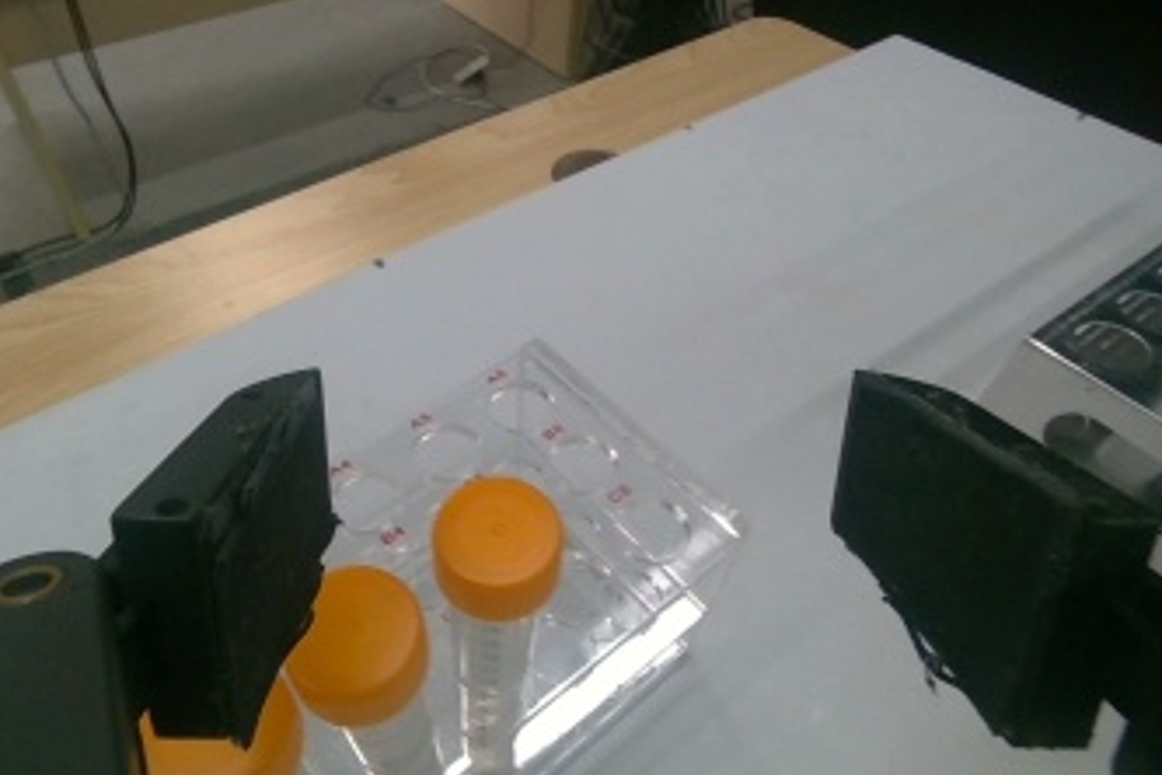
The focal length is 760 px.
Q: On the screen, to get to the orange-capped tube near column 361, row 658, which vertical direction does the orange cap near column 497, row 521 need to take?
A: down
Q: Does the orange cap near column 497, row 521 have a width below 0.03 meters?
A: Yes
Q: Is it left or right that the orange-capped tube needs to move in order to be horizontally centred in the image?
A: right
